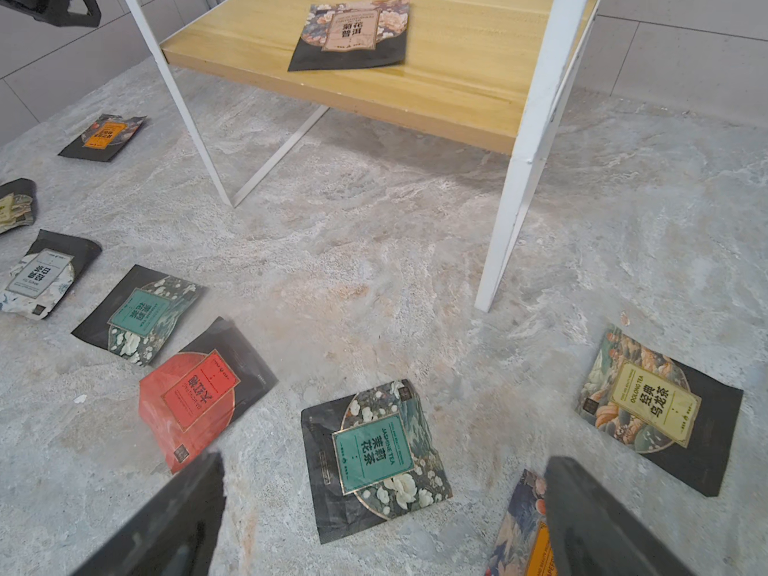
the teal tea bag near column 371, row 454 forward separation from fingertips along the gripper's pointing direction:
4.8 in
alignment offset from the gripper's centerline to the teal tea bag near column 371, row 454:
0.3 in to the left; 6.0 in down
